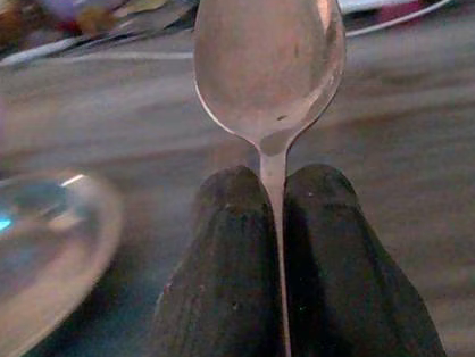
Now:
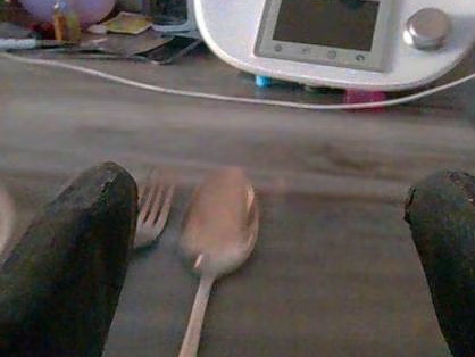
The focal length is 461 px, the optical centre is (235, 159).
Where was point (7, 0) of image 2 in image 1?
[31, 8]
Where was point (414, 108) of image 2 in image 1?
[454, 9]
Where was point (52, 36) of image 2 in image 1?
[82, 32]
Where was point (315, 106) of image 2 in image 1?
[353, 32]
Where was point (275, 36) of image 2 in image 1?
out of view
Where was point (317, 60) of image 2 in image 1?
out of view
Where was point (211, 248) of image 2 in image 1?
hidden
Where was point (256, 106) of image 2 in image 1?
hidden
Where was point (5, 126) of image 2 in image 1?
[71, 126]
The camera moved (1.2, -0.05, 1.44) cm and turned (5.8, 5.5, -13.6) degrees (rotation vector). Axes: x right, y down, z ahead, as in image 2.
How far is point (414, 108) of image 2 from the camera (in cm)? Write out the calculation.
Same point in image 1: (454, 9)
Lens distortion: small
Corrected for the turn = (454, 9) rotated by (-5.8, -5.5, 13.6) degrees = (420, 110)
Parallax in x = 420 - 414 = 6 px, too small to triangulate
Depth by eye ≈ 42.1 cm
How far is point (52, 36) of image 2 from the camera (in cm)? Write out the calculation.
Same point in image 1: (82, 32)
Lens distortion: small
Corrected for the turn = (82, 32) rotated by (-5.8, -5.5, 13.6) degrees = (66, 40)
Parallax in x = 66 - 52 = 14 px
Pixels from centre = 66 - 235 = -169 px
Depth = (focal length * move right - pixels from centre * move ahead) / parallax = (461 * 1.2 - (-169) * 1.44) / 14 = (553.2 - (-243.36)) / 14 = 796.56 / 14 = 56.9 cm
